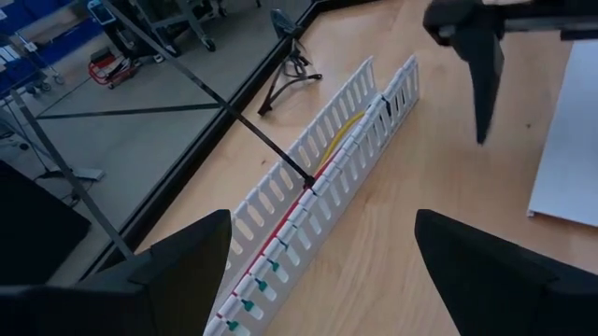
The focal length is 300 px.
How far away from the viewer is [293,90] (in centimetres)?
41.5

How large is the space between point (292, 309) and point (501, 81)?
0.283 m

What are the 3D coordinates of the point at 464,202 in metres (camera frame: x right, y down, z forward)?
(0.117, 0.022, 0.216)

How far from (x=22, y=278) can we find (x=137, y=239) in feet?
4.931

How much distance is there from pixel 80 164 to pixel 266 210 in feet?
8.264

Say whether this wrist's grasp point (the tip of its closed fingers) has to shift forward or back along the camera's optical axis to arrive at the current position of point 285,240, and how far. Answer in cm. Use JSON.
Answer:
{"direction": "forward", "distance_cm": 8.8}

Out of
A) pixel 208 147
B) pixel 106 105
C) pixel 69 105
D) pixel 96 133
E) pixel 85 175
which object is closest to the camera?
pixel 208 147

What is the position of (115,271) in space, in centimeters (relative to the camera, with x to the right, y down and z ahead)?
(-3.9, 2.1, 6.3)

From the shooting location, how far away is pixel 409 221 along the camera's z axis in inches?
8.63

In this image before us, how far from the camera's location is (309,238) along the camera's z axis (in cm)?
21.7

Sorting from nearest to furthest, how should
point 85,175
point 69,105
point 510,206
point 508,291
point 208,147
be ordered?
1. point 508,291
2. point 510,206
3. point 208,147
4. point 85,175
5. point 69,105

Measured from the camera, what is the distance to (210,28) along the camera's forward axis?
11.606ft

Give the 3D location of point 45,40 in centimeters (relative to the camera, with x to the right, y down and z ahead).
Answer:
(-300.5, -153.1, 351.8)

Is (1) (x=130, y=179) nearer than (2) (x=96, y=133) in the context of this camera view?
Yes

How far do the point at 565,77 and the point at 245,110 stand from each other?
34.9 centimetres

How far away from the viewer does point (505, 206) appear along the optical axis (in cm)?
20.3

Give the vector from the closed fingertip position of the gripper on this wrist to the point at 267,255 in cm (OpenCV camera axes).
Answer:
(-3.1, 3.3, 7.9)

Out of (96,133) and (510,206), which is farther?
(96,133)

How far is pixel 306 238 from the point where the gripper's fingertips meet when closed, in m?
0.109

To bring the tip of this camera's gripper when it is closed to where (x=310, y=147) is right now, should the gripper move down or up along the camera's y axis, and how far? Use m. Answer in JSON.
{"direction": "up", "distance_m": 0.041}

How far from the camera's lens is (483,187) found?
21.8cm

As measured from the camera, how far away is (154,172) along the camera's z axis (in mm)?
1768

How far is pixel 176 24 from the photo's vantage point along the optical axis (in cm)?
327.4

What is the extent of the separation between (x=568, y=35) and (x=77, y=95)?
14.613 feet

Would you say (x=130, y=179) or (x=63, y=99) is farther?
(x=63, y=99)

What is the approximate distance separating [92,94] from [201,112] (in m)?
2.090

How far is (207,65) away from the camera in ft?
8.889
